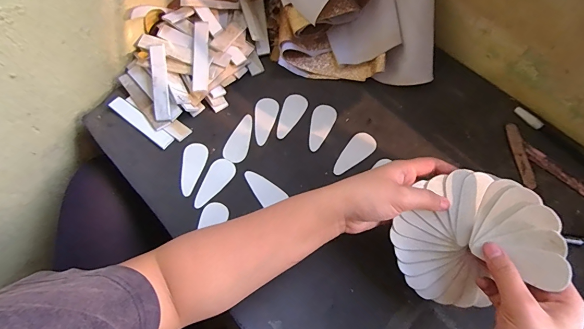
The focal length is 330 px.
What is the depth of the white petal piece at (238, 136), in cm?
45.0
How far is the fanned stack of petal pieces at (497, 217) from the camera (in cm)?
32.8
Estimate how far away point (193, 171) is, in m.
0.43
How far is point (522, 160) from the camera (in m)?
0.42
